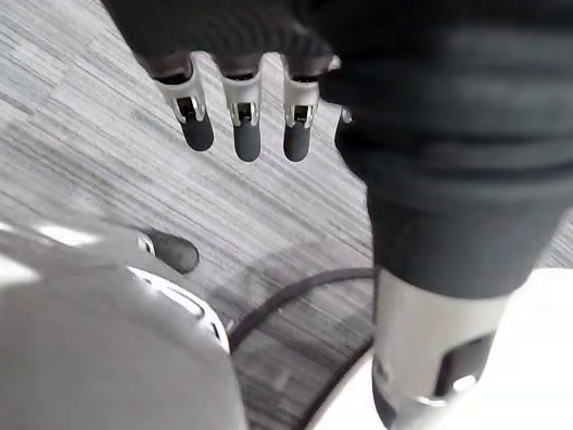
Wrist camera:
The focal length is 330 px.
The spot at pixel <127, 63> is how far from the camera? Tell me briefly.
Looks like 23.0 inches.
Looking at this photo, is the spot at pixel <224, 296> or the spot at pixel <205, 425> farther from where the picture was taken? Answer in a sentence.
That would be the spot at pixel <224, 296>.
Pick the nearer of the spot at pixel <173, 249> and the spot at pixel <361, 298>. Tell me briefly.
Looks like the spot at pixel <173, 249>.
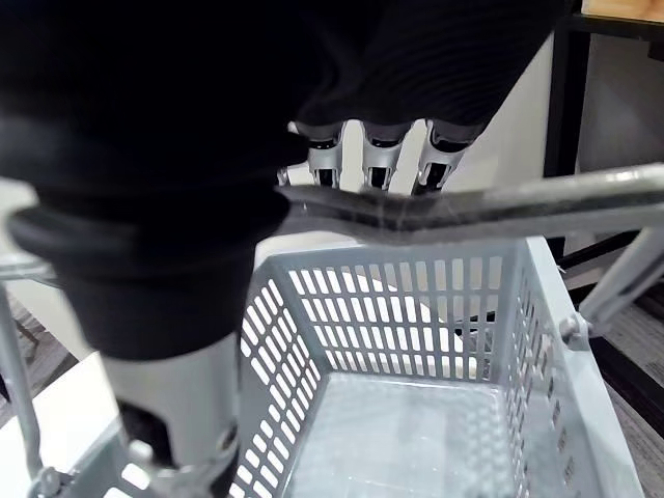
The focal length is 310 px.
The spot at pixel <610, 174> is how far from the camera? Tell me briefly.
Looks like 2.4 inches.
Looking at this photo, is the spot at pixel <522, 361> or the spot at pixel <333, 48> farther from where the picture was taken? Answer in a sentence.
That would be the spot at pixel <522, 361>.
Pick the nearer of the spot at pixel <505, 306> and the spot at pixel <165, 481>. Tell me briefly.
Looks like the spot at pixel <165, 481>.
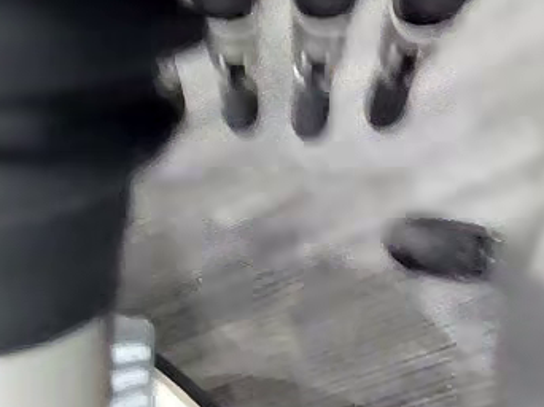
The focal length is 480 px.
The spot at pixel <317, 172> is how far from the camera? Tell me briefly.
Looks like 26.5 inches.
